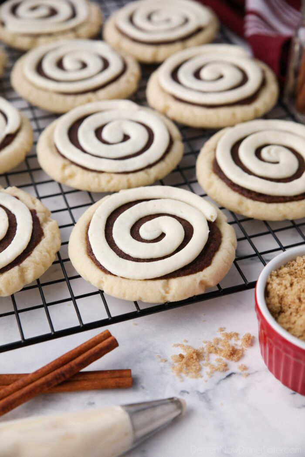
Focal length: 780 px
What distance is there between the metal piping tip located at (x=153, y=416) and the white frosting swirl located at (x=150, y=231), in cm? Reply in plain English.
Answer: My estimate is 10.4 centimeters.
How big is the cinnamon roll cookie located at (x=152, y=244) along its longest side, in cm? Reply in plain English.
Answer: Roughly 8.8 centimeters at its longest.
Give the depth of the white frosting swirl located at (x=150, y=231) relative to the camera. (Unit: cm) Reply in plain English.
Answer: Roughly 40.9 centimeters.
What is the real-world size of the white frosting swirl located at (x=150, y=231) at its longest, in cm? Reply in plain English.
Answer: About 6.9 centimeters.
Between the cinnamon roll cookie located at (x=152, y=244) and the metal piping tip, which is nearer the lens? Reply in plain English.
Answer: The metal piping tip is nearer.
